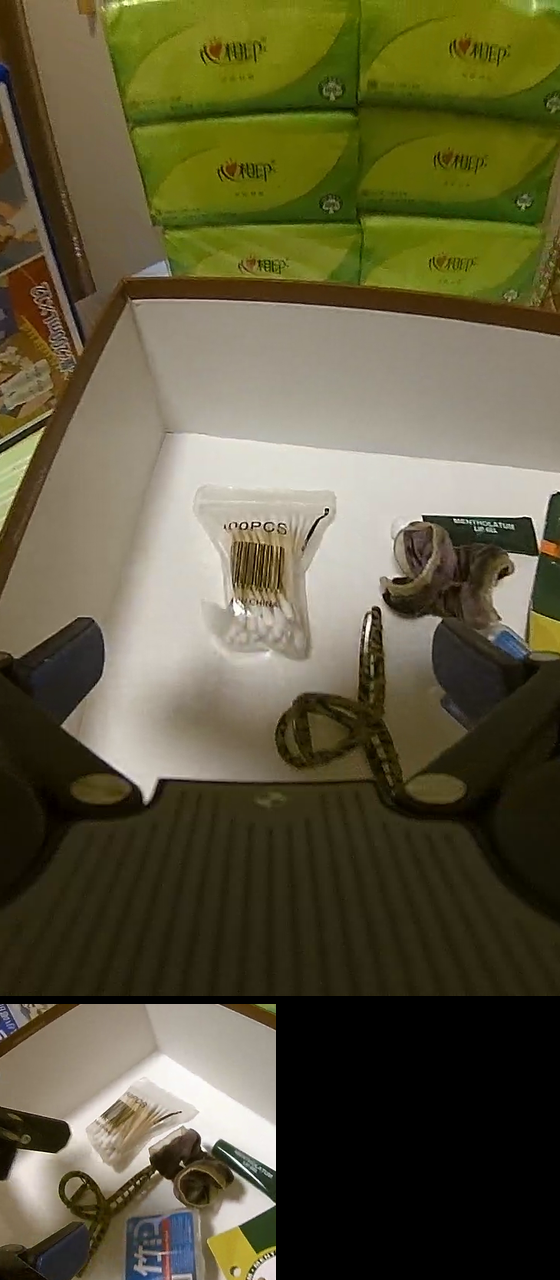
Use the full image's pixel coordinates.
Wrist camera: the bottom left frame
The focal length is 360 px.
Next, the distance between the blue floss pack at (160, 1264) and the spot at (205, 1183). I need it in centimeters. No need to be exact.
About 7cm

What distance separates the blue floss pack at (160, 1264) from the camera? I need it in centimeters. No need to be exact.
About 24cm

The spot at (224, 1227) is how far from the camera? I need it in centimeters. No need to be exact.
About 27cm

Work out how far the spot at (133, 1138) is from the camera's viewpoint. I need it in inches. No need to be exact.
About 13in

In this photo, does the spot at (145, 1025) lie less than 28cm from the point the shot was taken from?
No

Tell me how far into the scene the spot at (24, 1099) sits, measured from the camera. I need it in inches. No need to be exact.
About 14in

